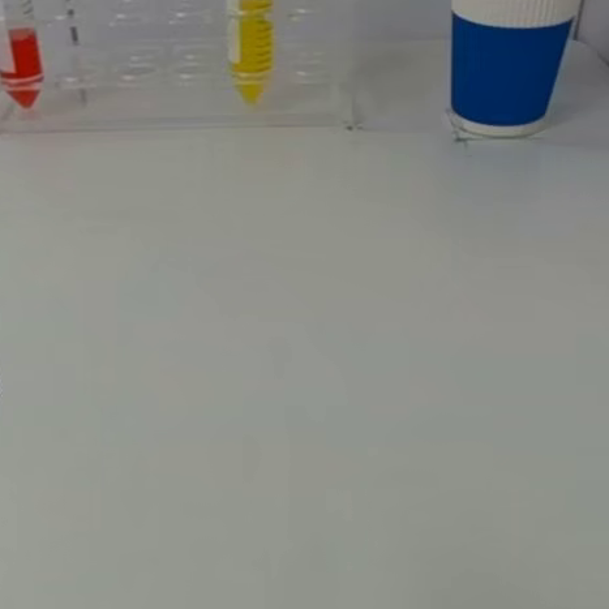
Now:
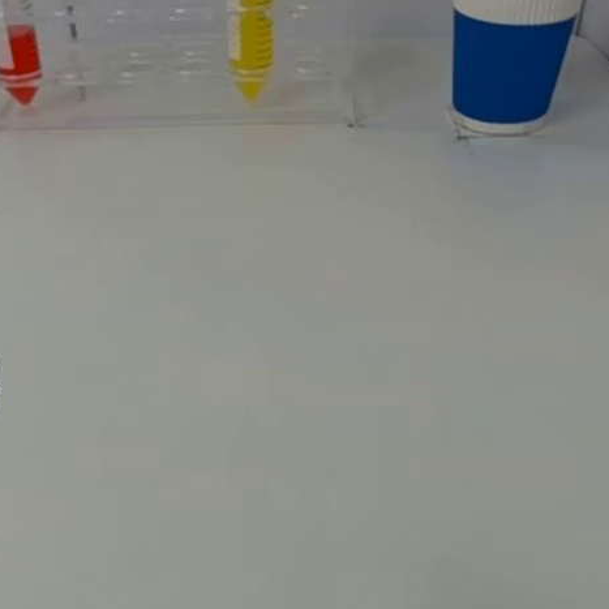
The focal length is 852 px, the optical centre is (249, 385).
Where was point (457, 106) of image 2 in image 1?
[455, 108]
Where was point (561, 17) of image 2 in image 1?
[558, 20]
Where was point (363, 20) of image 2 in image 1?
[362, 23]
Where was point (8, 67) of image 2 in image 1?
[9, 70]
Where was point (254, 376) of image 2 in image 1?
[254, 375]
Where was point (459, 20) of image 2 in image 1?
[457, 23]
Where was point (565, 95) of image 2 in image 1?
[563, 98]
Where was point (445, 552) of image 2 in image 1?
[443, 549]
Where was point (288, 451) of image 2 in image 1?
[288, 450]
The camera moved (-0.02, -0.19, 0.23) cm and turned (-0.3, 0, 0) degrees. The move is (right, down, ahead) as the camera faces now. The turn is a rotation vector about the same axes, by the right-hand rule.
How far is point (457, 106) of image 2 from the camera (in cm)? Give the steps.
Same point in image 1: (455, 108)
Lens distortion: small
With the camera's turn undone = (455, 108) rotated by (0.3, 0, 0) degrees = (455, 103)
Parallax in y = 103 - 106 = -3 px, too small to triangulate
Estimated depth ≈ 52.4 cm
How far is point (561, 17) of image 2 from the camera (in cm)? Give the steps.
Same point in image 1: (558, 20)
Lens distortion: small
With the camera's turn undone = (558, 20) rotated by (0.3, 0, 0) degrees = (559, 15)
Parallax in x = 559 - 561 = -2 px, too small to triangulate
Estimated depth ≈ 46.3 cm
